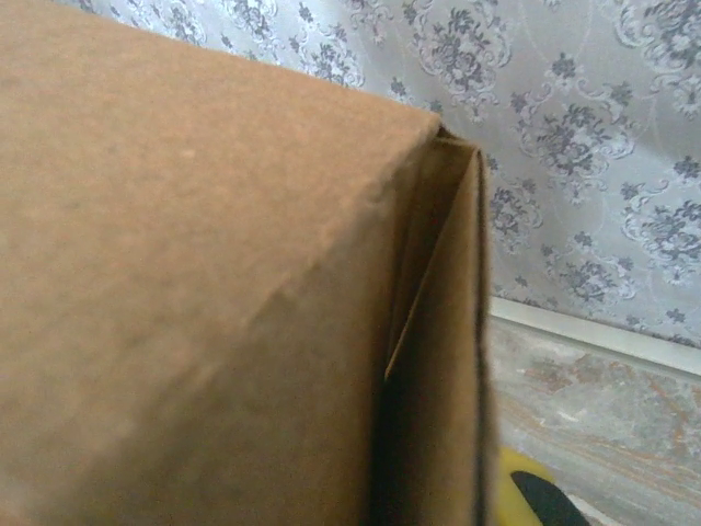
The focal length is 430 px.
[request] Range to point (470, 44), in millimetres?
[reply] ~253 millimetres
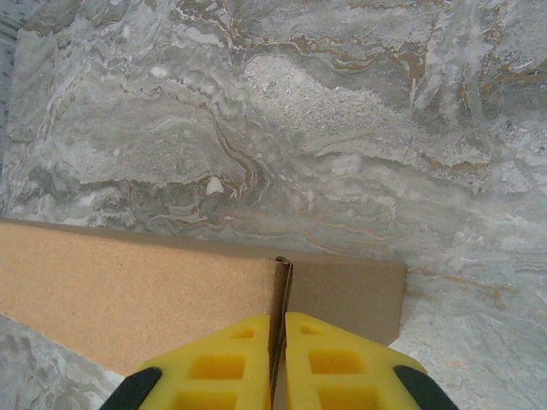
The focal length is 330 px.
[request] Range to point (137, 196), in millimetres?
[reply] ~389 millimetres
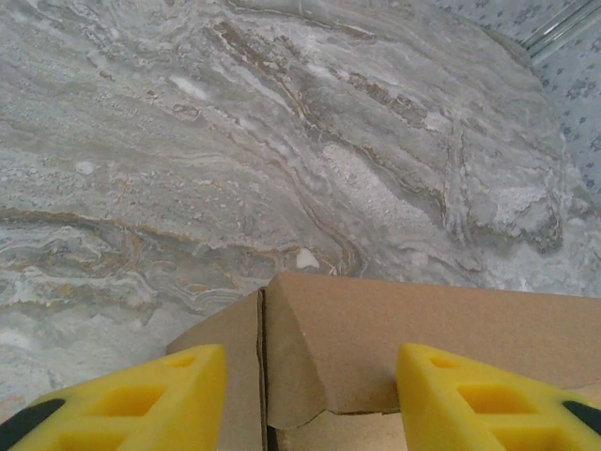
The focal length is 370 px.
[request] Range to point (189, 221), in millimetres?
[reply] ~277 millimetres
